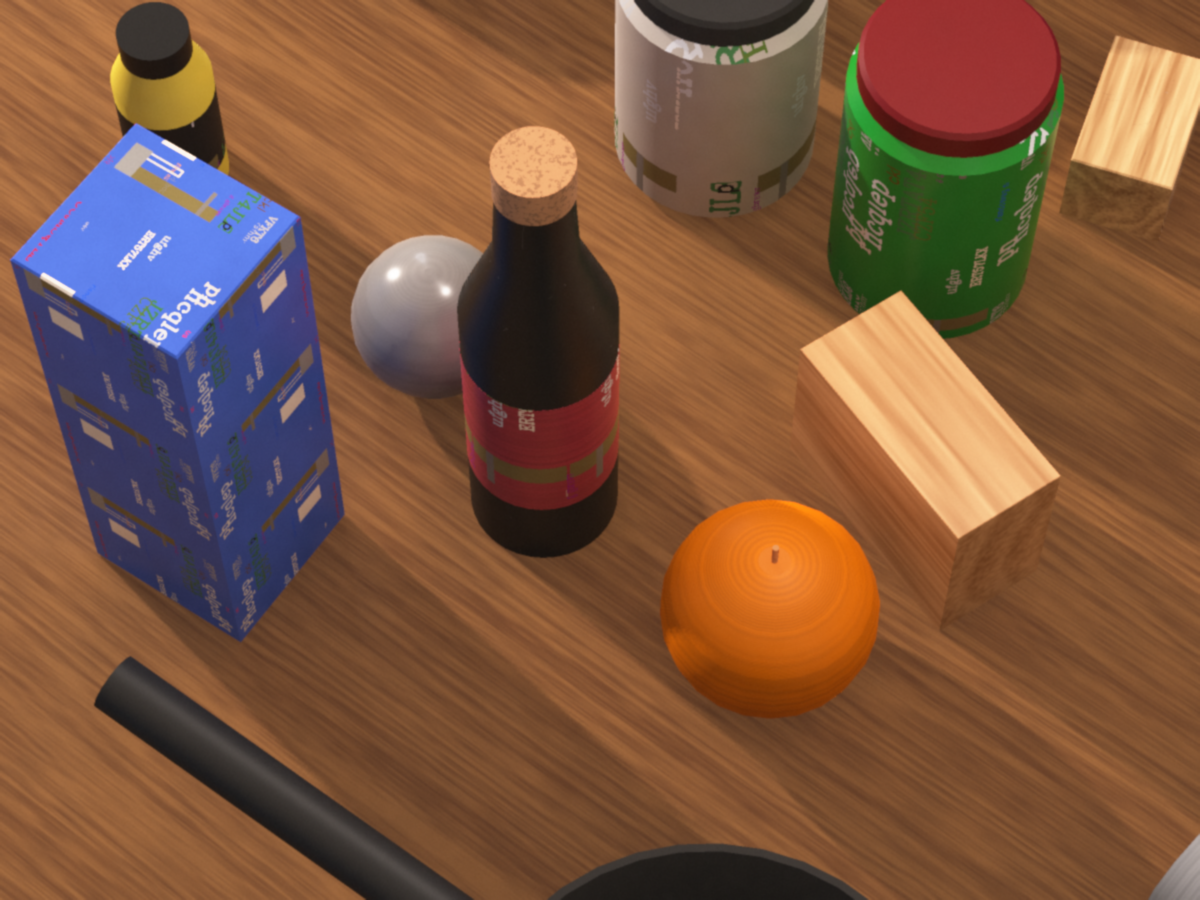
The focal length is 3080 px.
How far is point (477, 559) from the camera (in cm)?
124.0
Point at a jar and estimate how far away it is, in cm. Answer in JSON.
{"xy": [944, 158], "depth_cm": 118.2}
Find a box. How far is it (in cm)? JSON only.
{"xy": [186, 377], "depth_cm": 105.1}
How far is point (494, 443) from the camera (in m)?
1.172
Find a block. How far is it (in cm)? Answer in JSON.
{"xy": [921, 459], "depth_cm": 117.4}
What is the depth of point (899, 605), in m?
1.229
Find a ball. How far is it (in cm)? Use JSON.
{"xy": [414, 315], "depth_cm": 122.5}
